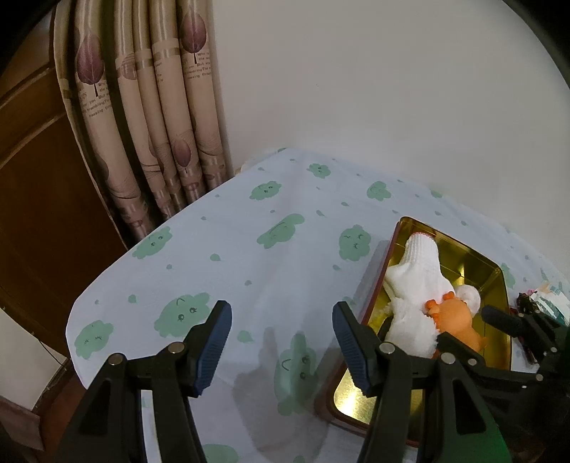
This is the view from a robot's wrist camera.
> What's the straight distance from pixel (121, 150) over to pixel (294, 236)? In m, please. Return JSON.
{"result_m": 0.490}
> How much farther from the viewer is pixel (121, 150) than pixel (362, 89)? In m, please. Return JSON.
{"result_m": 0.068}
> Depth of pixel (331, 376) from the viewer? In m, please. Return JSON.
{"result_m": 0.157}
> What's the distance to pixel (294, 236) from the camera position? In m, please. Return JSON.
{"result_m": 0.282}
> Okay, pixel (203, 156) versus pixel (193, 404): which one's closer to the camera? Return JSON.
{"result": "pixel (193, 404)"}
